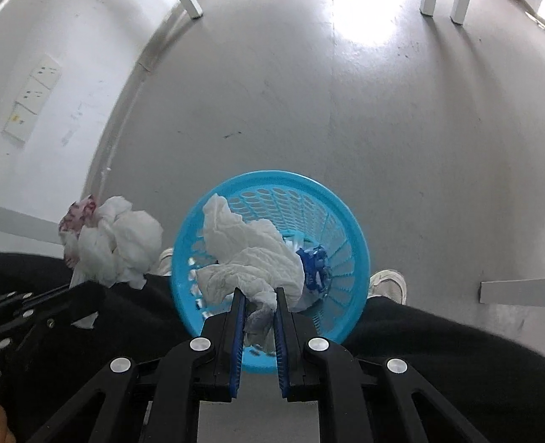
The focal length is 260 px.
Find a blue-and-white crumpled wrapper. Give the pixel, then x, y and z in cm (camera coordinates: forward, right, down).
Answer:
[313,268], at (45.5, 7.4, 8.4)

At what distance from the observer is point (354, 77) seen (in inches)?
25.16

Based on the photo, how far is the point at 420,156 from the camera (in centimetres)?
55.2

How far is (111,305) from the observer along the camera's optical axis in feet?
0.956

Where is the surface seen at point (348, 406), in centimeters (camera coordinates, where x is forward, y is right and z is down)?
(5.0, 2.0, 4.6)

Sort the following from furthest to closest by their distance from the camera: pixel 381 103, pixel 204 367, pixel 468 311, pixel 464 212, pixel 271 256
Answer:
pixel 381 103 → pixel 464 212 → pixel 468 311 → pixel 271 256 → pixel 204 367

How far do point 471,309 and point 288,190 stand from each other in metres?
0.513

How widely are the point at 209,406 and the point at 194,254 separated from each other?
0.421 metres

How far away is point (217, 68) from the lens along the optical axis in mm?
746

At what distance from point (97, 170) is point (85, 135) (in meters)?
0.125

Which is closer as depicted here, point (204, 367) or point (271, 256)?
point (204, 367)

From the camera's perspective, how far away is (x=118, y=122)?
0.747 meters

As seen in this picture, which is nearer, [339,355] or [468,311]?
[339,355]

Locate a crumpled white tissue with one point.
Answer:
[246, 249]

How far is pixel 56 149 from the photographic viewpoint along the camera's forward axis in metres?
0.524

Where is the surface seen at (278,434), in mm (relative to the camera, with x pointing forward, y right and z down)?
(455, 23, 499)

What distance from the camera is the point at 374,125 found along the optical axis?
59.4 centimetres

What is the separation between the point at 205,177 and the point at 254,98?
27.0 cm

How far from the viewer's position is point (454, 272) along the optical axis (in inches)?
18.64
